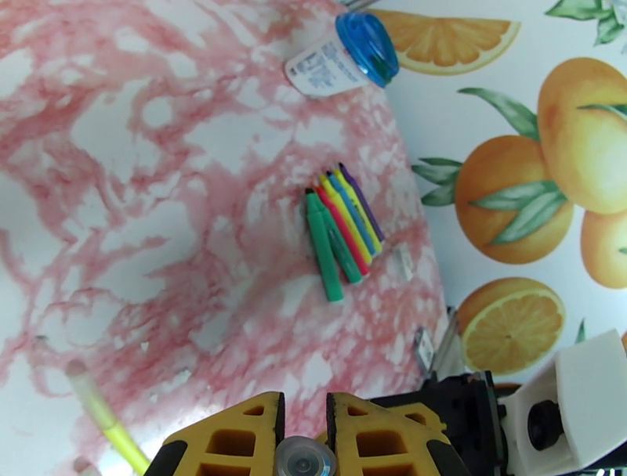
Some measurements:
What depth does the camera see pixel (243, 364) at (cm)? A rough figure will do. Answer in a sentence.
Its depth is about 25 centimetres.
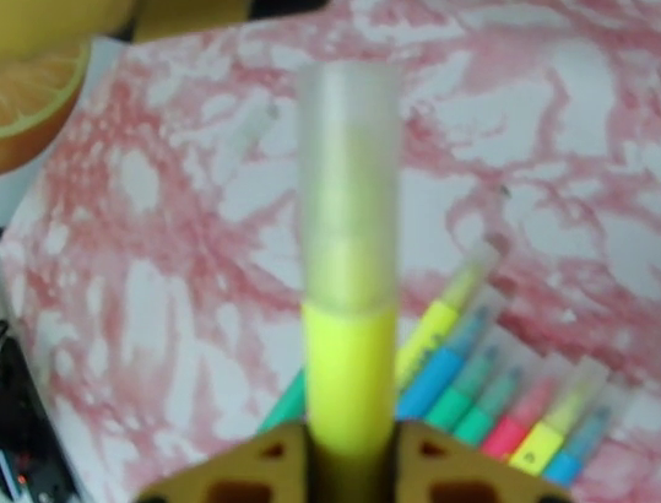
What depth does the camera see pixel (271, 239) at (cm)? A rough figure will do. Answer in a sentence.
Its depth is about 32 centimetres.
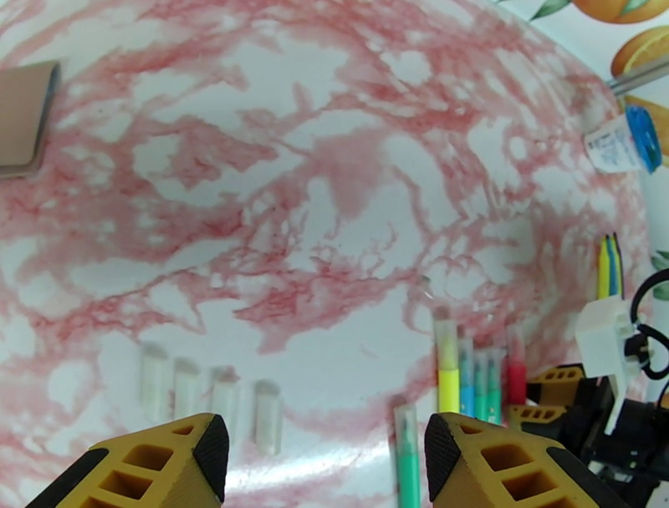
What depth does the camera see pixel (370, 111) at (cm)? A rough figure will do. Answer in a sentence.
Its depth is about 24 centimetres.
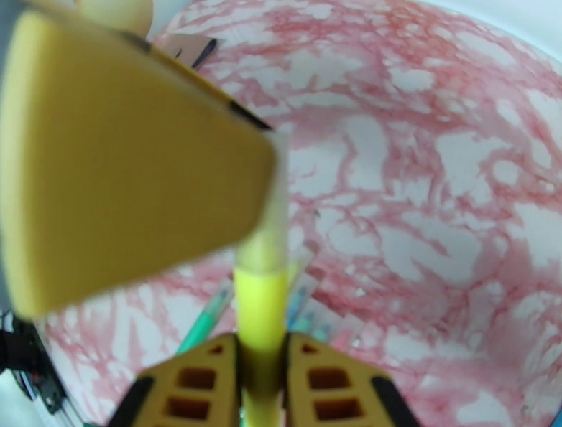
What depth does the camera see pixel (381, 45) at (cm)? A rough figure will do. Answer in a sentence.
Its depth is about 29 centimetres.
